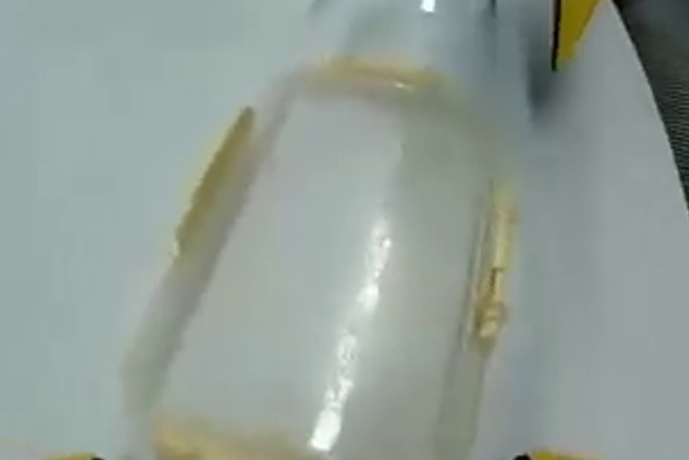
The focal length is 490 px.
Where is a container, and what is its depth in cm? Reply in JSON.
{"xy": [328, 312], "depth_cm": 16.5}
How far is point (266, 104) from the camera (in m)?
0.22
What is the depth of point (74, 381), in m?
0.15
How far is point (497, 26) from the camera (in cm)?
27.2
